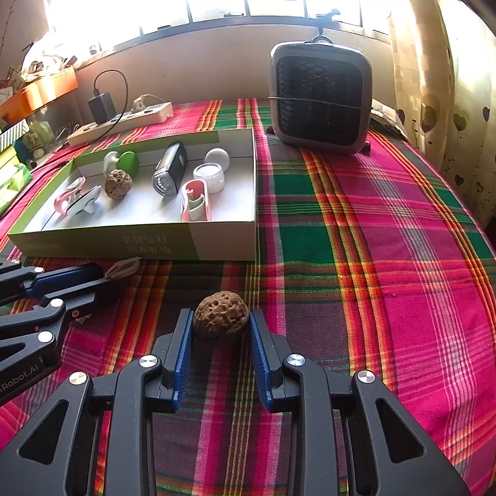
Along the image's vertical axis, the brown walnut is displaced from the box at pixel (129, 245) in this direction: down.
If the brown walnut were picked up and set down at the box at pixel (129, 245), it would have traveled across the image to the left.
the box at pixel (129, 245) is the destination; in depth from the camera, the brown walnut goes farther
